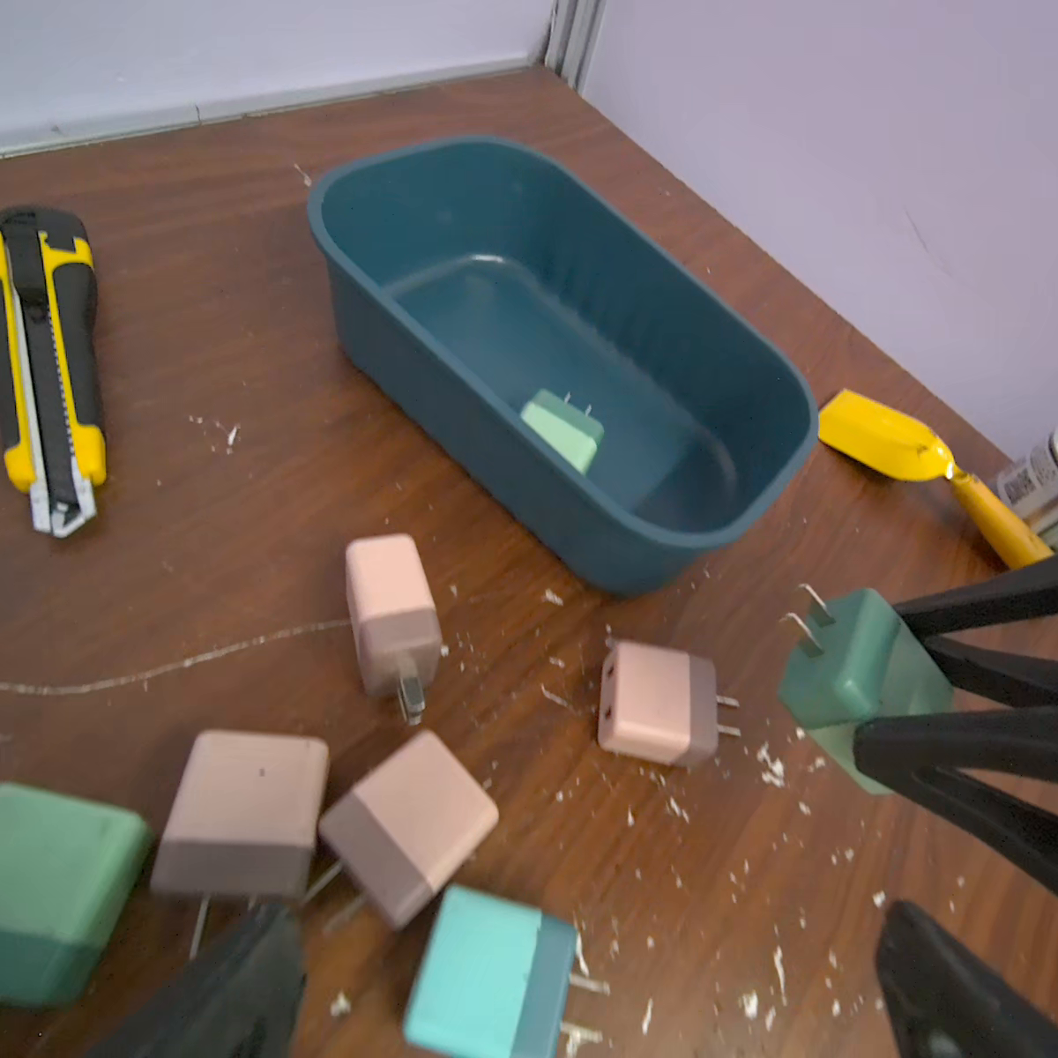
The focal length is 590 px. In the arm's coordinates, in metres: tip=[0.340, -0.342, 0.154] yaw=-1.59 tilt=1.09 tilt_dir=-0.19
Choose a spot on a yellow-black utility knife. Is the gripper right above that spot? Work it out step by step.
Yellow-black utility knife: pixel (34, 288)
Going straight down, the gripper lands at: (472, 955)
Offset right in the image: about -0.207 m
Offset up in the image: about 0.224 m
Image right, in the arm's axes = (cos(yaw), sin(yaw)) = (cos(-1.59), sin(-1.59)) = (-0.019, -1.000)
Image up, in the arm's axes = (-sin(yaw), cos(yaw)) = (1.000, -0.019)
Move = offset right * image right + offset up * image up = -0.207 * (-0.019, -1.000) + 0.224 * (1.000, -0.019) = (0.228, 0.203) m
Goal = tip + move = (0.340, -0.342) + (0.228, 0.203) = (0.568, -0.139) m
Length of the move = sqrt(0.228^2 + 0.203^2) = 0.305 m
Lined up (within 0.02 m)? 0.305 >= 0.02, so no
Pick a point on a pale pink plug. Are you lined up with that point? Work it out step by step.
Pale pink plug: pixel (658, 721)
Going straight down, the gripper lands at: (472, 955)
Offset right in the image: about 0.068 m
Offset up in the image: about 0.076 m
Image right, in the arm's axes = (cos(yaw), sin(yaw)) = (cos(-1.59), sin(-1.59)) = (-0.019, -1.000)
Image up, in the arm's axes = (-sin(yaw), cos(yaw)) = (1.000, -0.019)
Move = offset right * image right + offset up * image up = 0.068 * (-0.019, -1.000) + 0.076 * (1.000, -0.019) = (0.075, -0.069) m
Goal = tip + move = (0.340, -0.342) + (0.075, -0.069) = (0.415, -0.411) m
Length of the move = sqrt(0.075^2 + (-0.069)^2) = 0.102 m
Lined up (within 0.02 m)? 0.102 >= 0.02, so no
